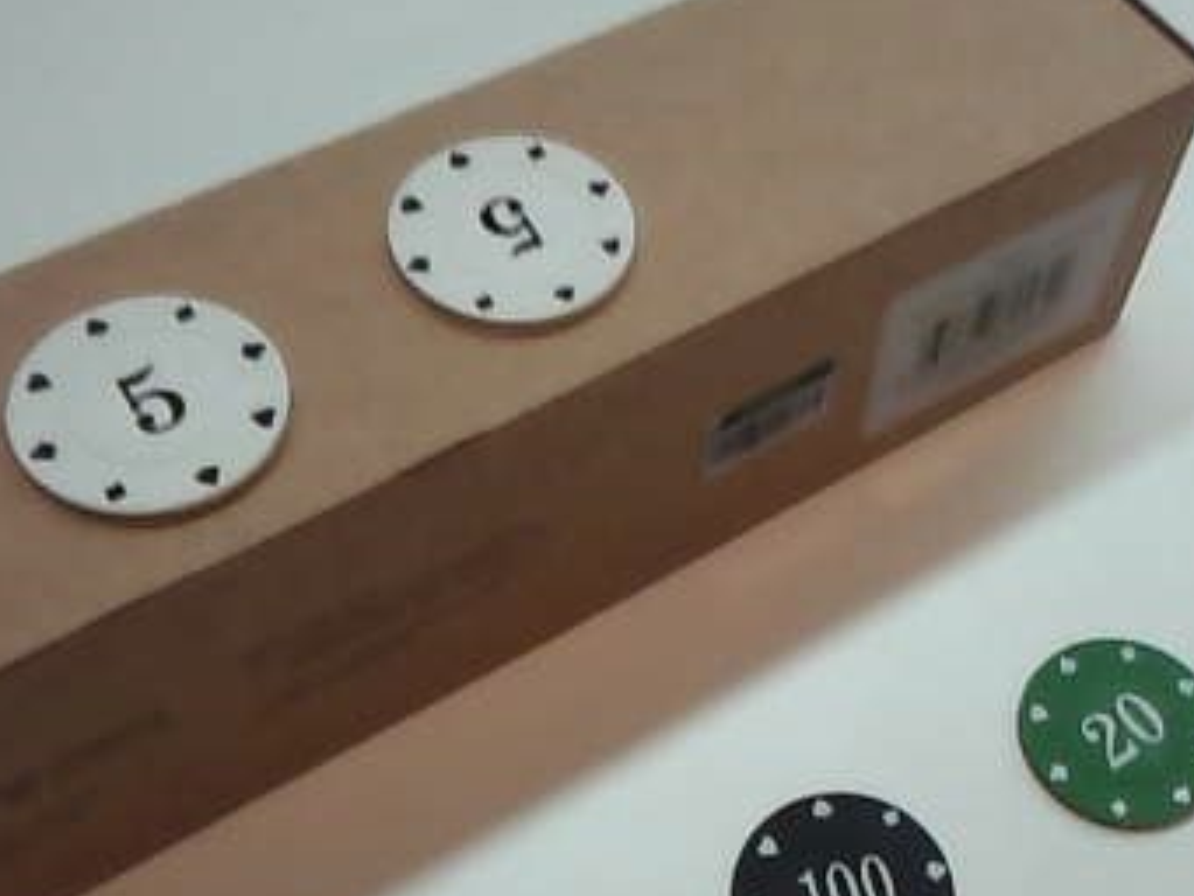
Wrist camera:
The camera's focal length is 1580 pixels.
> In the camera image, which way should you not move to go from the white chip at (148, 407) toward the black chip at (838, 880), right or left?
Left
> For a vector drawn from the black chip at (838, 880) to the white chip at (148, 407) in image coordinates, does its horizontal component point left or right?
Left
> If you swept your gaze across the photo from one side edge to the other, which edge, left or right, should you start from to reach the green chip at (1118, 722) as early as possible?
Right
